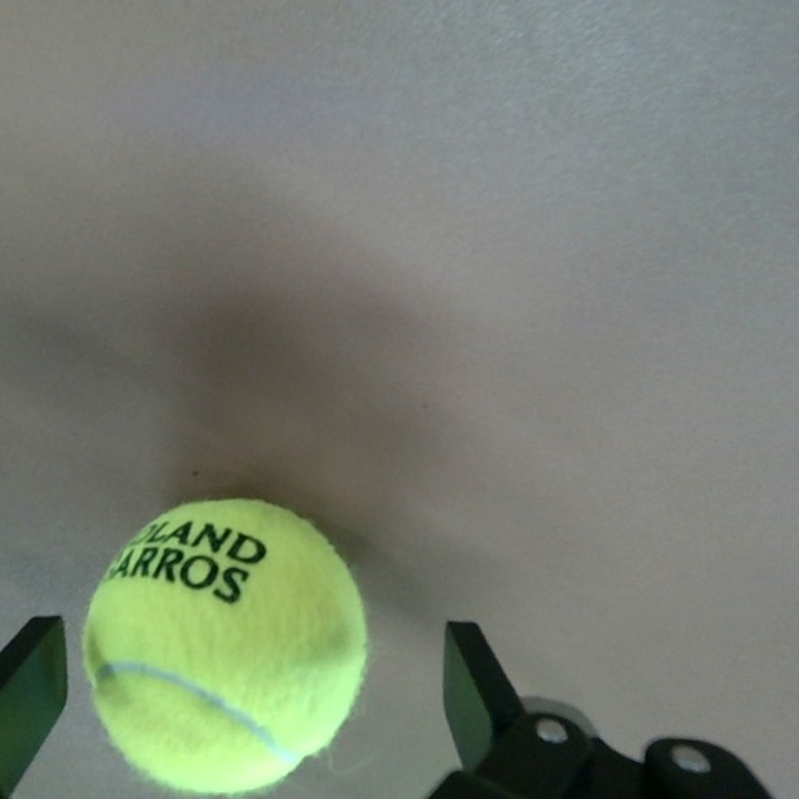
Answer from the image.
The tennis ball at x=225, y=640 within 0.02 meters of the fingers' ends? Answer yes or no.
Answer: No
